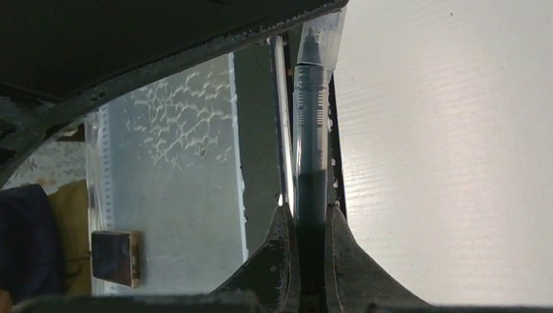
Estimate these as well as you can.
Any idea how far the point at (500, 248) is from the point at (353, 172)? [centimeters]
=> 11.7
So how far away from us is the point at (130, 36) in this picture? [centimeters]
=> 8.6
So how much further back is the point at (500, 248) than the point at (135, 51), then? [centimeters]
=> 13.7
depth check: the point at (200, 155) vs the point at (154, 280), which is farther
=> point at (154, 280)
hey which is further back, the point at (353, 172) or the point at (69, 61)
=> point at (353, 172)
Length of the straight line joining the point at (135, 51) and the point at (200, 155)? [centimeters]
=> 38.5
